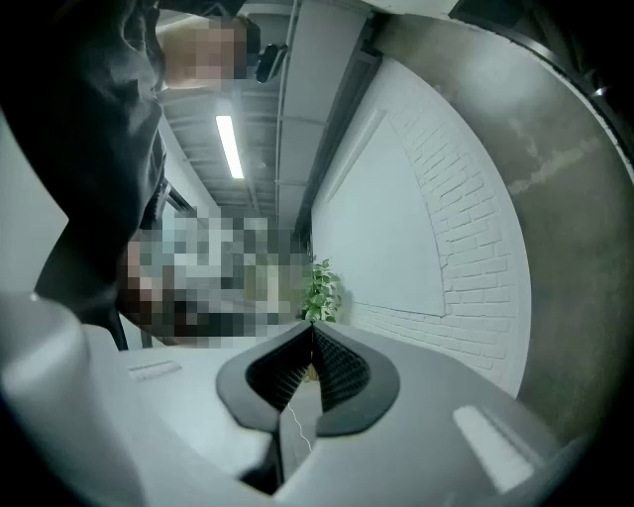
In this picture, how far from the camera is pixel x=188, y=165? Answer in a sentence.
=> The z-distance from the camera to pixel x=188, y=165 is 223.5 cm.
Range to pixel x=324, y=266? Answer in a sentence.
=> Looking through the camera, pixel x=324, y=266 is about 212.3 cm away.
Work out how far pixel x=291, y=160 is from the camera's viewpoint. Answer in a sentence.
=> Measured from the camera, pixel x=291, y=160 is 243.3 cm away.
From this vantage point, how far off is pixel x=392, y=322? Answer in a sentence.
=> The distance from the camera to pixel x=392, y=322 is 103.0 cm.
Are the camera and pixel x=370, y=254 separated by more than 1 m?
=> Yep
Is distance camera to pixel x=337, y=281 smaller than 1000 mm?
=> Nope
